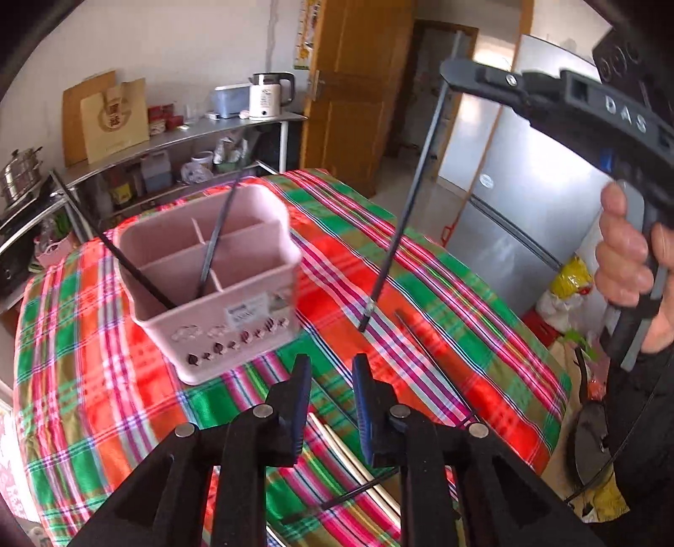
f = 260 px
Input: Locate the pink utensil caddy with one point.
Output: (215, 274)
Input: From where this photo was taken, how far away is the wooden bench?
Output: I don't see any wooden bench in this image.
Input: The spot at pixel (399, 368) or the spot at pixel (403, 269), which one's closer?
Output: The spot at pixel (399, 368).
